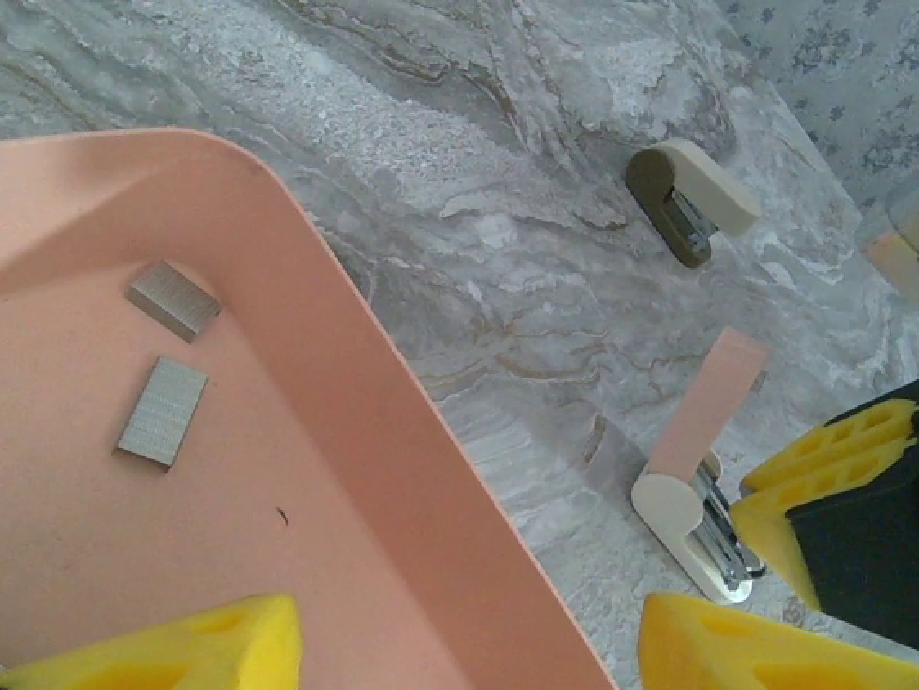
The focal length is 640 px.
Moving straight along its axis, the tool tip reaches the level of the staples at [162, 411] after 6.4cm.
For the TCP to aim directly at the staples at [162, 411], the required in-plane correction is 7.3cm left and 0.2cm up.
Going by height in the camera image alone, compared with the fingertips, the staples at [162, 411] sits higher.
